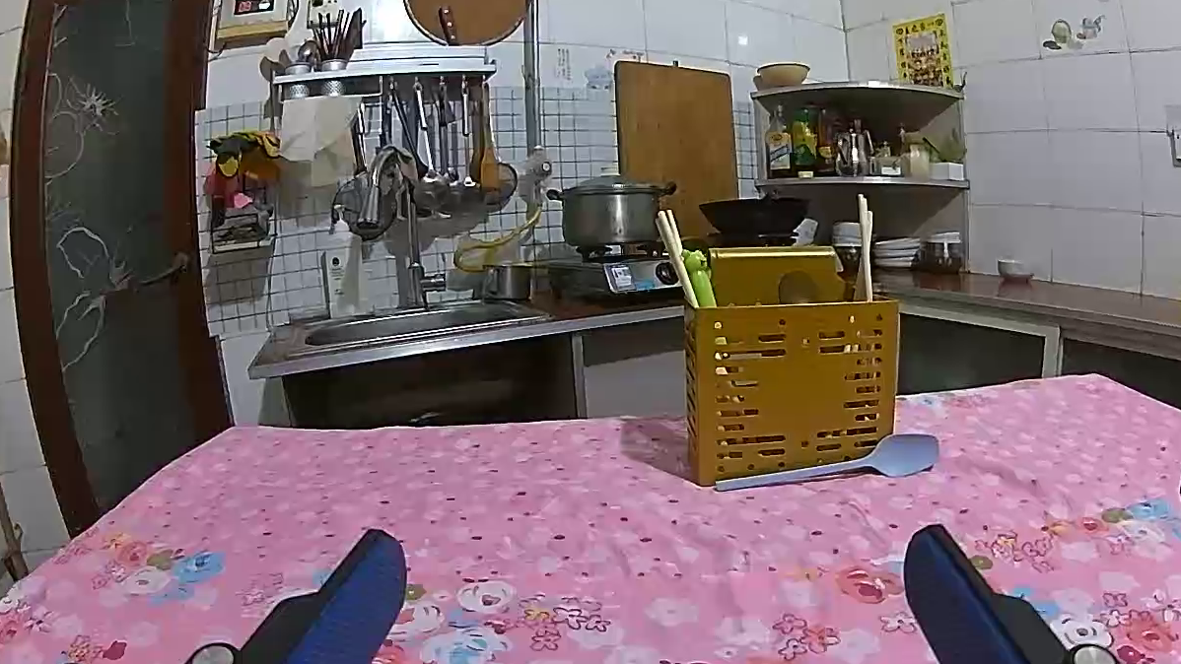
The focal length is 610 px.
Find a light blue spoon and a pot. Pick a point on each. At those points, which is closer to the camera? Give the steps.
Light blue spoon: pixel (900, 454), depth ≈ 43.5 cm
Pot: pixel (604, 210), depth ≈ 140.9 cm
Depths: 43.5 < 140.9
Closer to the camera: light blue spoon
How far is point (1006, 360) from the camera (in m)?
1.313
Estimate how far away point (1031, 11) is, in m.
1.466
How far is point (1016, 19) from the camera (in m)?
1.526
